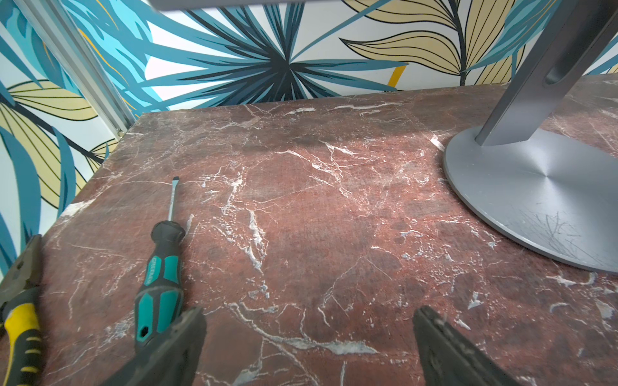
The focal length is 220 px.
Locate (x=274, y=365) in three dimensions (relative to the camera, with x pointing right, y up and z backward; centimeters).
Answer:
(-2.3, -11.2, -14.9)

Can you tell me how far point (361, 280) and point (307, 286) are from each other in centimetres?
4.6

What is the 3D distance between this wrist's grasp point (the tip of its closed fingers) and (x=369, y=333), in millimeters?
91

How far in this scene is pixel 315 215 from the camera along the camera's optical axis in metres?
0.230

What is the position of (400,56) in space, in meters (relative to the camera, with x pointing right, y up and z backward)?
(0.168, 0.232, -0.394)

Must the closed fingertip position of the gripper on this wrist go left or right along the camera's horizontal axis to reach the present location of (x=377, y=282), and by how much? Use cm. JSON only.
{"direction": "right", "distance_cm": 5.9}

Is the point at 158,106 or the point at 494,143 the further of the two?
the point at 158,106

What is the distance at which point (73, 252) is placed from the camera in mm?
211

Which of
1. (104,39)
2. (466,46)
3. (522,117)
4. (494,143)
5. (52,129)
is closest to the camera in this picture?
(522,117)

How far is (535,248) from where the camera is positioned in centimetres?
18.6

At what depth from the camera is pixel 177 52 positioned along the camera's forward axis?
14.01 inches

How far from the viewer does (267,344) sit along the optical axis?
0.157 metres

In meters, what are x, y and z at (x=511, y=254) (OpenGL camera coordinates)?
(0.183, -0.053, -0.194)

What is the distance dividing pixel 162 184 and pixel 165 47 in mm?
231

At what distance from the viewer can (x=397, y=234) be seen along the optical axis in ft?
0.694

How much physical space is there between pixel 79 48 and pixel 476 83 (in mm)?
705

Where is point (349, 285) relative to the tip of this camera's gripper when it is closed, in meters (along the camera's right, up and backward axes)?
(0.035, -0.024, -0.086)

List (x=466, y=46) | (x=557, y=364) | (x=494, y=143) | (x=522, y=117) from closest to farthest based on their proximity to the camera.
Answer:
(x=557, y=364), (x=522, y=117), (x=494, y=143), (x=466, y=46)

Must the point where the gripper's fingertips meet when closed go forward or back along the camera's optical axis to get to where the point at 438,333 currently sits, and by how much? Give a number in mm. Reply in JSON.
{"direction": "back", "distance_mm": 18}

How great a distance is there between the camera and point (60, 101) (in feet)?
1.049

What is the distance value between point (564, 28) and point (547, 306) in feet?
0.710

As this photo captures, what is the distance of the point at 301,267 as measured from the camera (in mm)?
194

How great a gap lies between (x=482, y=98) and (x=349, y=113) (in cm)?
23.9

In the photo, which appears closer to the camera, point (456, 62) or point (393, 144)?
point (393, 144)

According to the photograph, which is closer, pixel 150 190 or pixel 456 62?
pixel 150 190

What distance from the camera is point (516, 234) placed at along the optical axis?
193 mm

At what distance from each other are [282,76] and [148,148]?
0.246m
